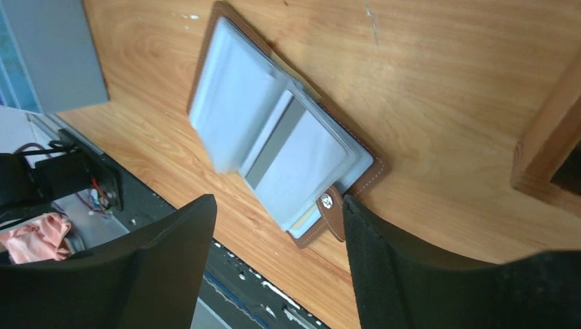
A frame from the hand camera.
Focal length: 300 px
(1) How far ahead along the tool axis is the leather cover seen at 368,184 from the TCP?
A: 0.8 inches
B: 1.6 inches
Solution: A
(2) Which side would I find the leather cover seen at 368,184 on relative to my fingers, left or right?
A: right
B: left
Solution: A
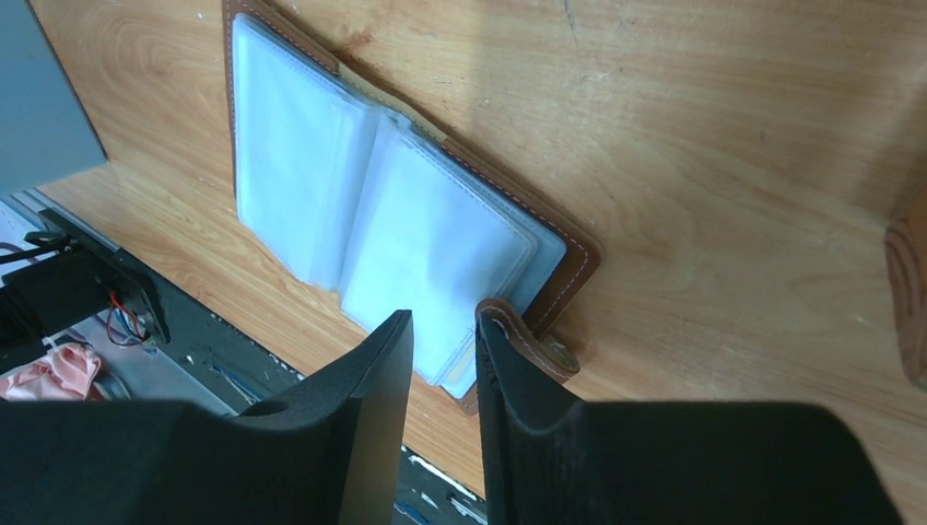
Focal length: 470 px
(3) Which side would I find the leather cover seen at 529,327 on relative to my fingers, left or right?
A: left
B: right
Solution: B
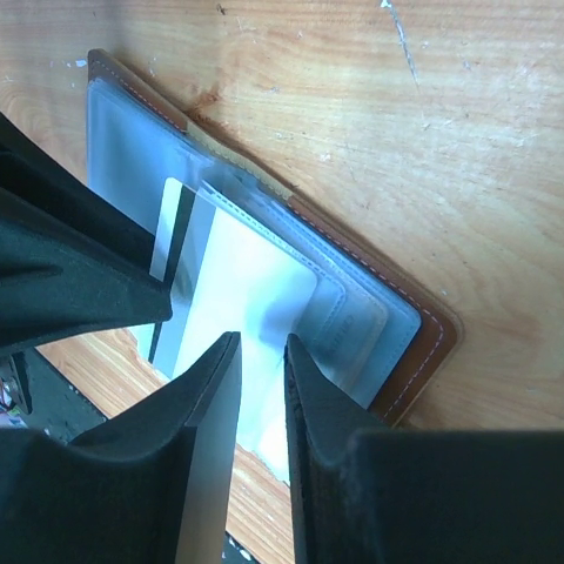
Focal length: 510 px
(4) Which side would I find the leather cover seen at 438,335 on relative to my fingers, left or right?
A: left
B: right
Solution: B
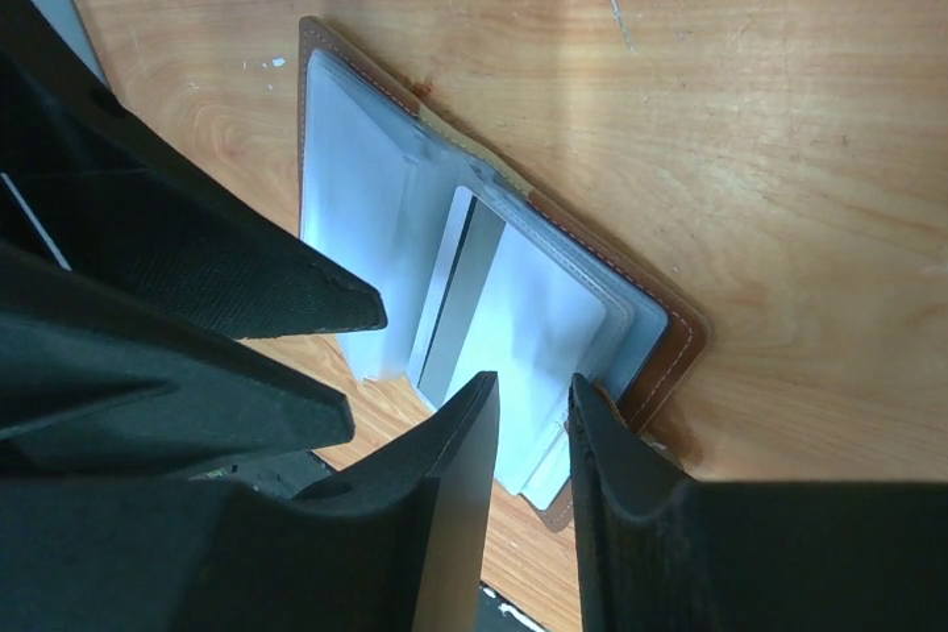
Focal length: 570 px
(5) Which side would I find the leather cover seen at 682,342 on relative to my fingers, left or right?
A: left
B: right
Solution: B
